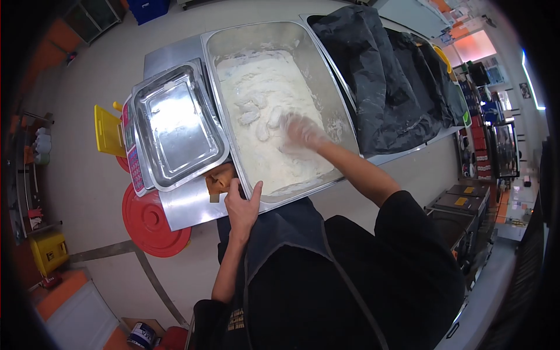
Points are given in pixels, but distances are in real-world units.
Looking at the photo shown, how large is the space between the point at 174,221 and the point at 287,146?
0.418 meters

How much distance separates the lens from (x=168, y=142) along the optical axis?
38.0 centimetres

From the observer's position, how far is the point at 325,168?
21.38 inches

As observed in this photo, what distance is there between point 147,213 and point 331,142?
3.334 feet

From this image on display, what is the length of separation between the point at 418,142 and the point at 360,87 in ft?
1.003

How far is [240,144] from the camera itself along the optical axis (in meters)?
0.503

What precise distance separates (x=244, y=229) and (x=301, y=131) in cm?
27.6

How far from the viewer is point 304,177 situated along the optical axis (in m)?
0.527

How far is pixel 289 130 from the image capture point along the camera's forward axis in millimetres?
473

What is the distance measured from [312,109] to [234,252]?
48.2 centimetres

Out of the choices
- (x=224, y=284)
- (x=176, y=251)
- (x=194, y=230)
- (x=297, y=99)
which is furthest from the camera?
(x=194, y=230)

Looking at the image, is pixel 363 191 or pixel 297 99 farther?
pixel 297 99

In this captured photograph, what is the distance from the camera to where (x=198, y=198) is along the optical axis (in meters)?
0.503

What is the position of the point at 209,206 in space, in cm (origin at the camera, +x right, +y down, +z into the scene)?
(-21.3, 7.5, 51.2)

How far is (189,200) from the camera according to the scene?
497 mm

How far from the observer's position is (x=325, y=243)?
0.923ft

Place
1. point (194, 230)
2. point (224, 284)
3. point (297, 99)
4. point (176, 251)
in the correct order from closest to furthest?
1. point (224, 284)
2. point (297, 99)
3. point (176, 251)
4. point (194, 230)

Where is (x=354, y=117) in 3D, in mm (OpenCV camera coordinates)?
(204, -175, 440)

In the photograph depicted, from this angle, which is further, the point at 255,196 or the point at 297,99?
the point at 297,99

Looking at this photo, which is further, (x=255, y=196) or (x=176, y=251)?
(x=176, y=251)

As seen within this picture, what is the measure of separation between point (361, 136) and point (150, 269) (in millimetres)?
1851

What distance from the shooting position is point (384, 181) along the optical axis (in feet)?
1.049

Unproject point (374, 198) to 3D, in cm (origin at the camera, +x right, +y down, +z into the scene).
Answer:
(20.2, 3.6, 34.6)
